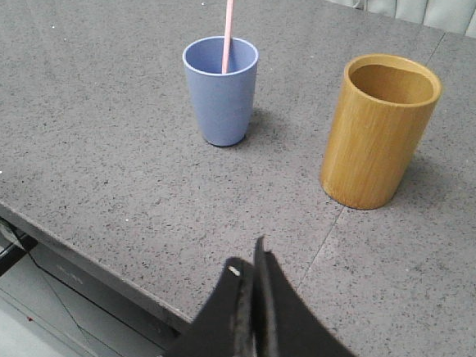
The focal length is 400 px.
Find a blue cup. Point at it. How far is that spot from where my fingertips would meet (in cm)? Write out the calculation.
Where the fingertips would meet: pixel (254, 287), depth ≈ 11.7 cm
Blue cup: pixel (222, 97), depth ≈ 41.3 cm
Ahead = object depth - fingertip depth = 41.3 - 11.7 = 29.6 cm
Right of the fingertips ≈ -2.5 cm
Down from the fingertips ≈ -11.2 cm
Total distance = √(ahead² + right² + down²) = √(29.6² + (-2.5)² + (-11.2)²) = 31.7 cm
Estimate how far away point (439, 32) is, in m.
0.687
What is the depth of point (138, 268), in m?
0.364
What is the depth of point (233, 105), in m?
0.424
